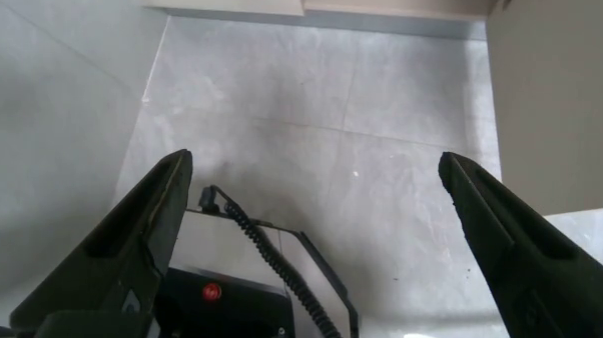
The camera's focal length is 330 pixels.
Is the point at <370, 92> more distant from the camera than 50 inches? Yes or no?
No
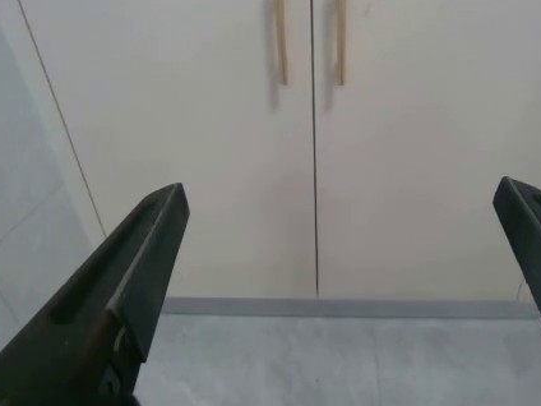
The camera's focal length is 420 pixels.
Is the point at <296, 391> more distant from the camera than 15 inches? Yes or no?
Yes
